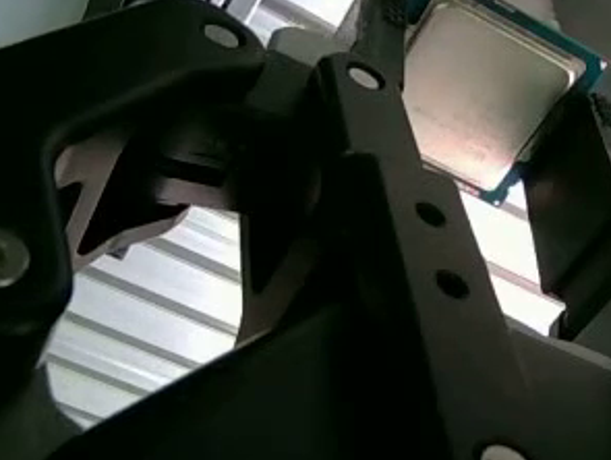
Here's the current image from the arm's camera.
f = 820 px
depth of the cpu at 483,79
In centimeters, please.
14.1
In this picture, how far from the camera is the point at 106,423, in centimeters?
6.8
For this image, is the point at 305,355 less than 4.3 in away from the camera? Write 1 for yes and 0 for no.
1
